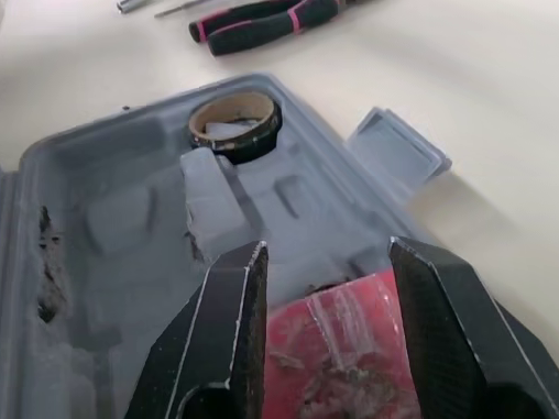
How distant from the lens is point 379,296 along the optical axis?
0.11 meters

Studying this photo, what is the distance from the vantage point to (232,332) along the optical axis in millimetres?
62

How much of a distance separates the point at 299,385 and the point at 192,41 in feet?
0.94

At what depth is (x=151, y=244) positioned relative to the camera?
16.4 cm

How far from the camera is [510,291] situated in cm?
12.3

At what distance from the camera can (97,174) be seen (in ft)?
0.66

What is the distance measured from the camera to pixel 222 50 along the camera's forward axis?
11.42 inches

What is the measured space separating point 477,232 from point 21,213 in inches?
6.37

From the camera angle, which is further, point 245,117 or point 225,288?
point 245,117

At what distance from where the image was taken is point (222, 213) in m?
0.15

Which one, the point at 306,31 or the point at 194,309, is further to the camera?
the point at 306,31

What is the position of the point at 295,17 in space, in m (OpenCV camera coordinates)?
(0.011, -0.131, 0.298)

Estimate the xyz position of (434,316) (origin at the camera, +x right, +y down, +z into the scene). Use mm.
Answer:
(25, 18, 69)

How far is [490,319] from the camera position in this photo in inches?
2.46

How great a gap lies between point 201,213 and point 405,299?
86 millimetres

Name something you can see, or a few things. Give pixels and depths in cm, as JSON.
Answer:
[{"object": "red tape measure", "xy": [342, 405], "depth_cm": 9.1}]

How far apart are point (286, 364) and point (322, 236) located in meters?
0.05
